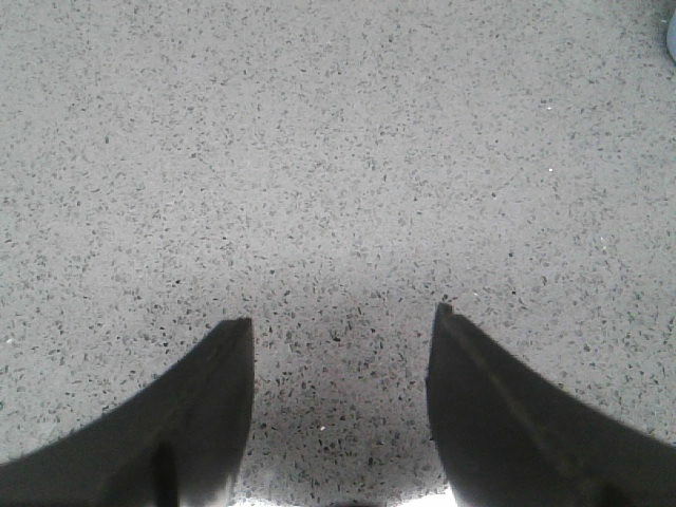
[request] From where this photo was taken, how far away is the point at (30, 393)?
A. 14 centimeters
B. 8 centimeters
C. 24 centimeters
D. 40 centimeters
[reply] C. 24 centimeters
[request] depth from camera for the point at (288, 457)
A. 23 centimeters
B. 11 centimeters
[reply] A. 23 centimeters
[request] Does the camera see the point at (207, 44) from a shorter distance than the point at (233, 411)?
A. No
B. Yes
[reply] A. No
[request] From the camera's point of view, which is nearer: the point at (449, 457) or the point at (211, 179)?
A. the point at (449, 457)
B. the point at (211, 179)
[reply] A. the point at (449, 457)
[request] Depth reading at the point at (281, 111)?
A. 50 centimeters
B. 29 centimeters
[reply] B. 29 centimeters
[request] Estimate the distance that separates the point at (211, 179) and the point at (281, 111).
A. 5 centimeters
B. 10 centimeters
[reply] A. 5 centimeters
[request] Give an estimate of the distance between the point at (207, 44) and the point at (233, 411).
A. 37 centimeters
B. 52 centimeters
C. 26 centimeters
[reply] C. 26 centimeters
